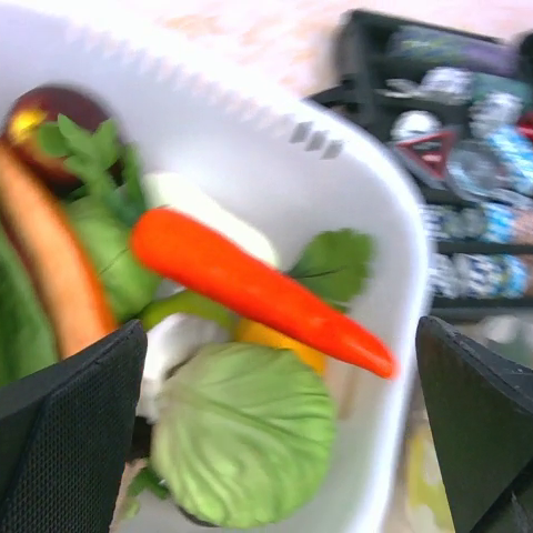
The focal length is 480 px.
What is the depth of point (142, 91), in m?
0.318
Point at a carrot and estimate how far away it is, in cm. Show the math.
Pixel: (189, 254)
Edges: (134, 225), (393, 356)
Span in pixels = sqrt((393 - 134)**2 + (356 - 225)**2) = 290 px
Real span ~ 16.9 cm
Depth = focal length * real span / span in pixels = 480 * 16.9 / 290 = 28.0 cm
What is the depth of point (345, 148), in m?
0.308
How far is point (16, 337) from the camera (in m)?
0.231
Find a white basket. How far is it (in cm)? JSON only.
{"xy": [304, 177], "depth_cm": 33.8}
